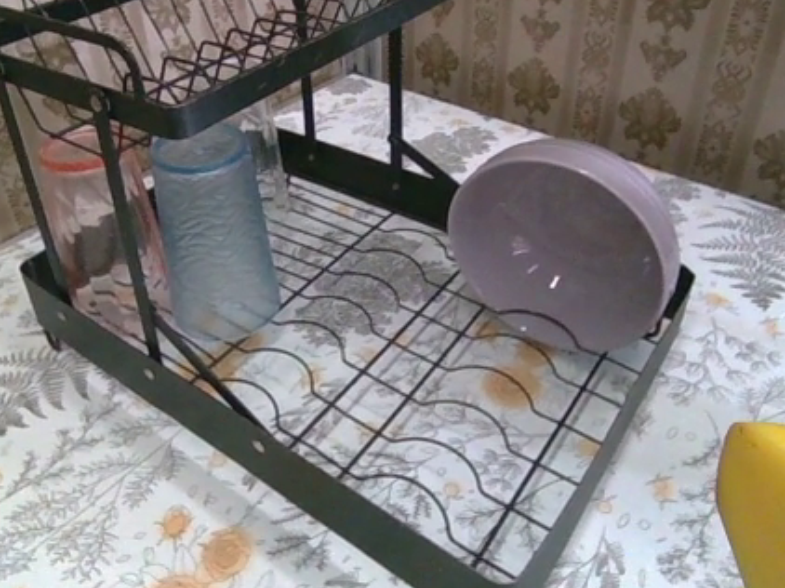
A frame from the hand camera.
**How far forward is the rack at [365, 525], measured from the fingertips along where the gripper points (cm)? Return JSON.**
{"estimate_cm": 18.8}

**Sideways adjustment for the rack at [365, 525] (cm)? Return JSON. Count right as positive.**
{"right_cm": 1.4}

